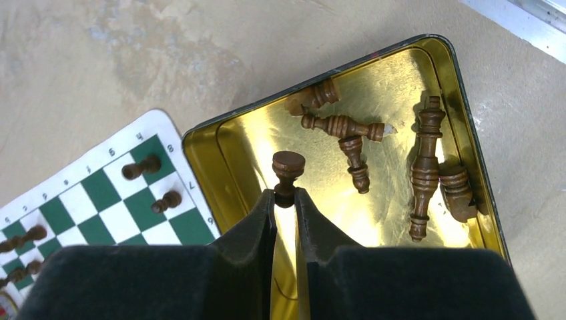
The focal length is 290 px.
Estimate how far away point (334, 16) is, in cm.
20.1
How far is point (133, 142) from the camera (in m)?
0.264
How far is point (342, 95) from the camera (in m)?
0.209
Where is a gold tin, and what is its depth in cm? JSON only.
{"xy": [386, 83], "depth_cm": 20.0}
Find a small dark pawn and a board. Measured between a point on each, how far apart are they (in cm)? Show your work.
Small dark pawn: at (169, 201), depth ≈ 25.9 cm
Board: at (89, 206), depth ≈ 29.6 cm
Gap across the image ≈ 10.0 cm
Depth gap = 29.6 - 25.9 = 3.7 cm
Total distance = sqrt(gap across the image^2 + depth gap^2) = sqrt(10.0^2 + 3.7^2) = 10.7 cm
